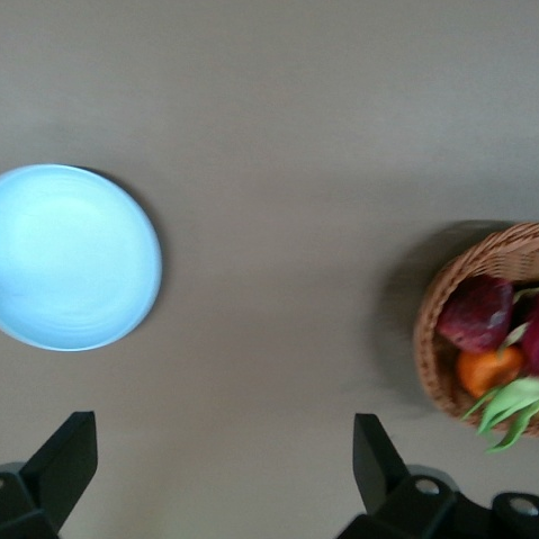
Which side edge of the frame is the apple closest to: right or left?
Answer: Right.
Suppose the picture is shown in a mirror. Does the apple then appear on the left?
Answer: Yes.
